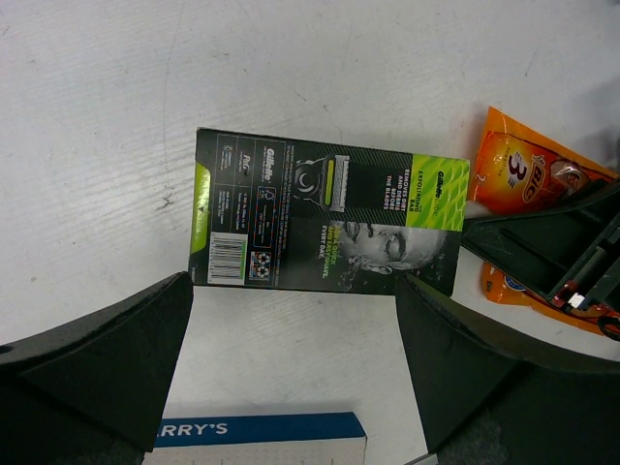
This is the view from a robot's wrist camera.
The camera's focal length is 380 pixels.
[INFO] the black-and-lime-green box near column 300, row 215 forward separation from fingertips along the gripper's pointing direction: 8.1cm.
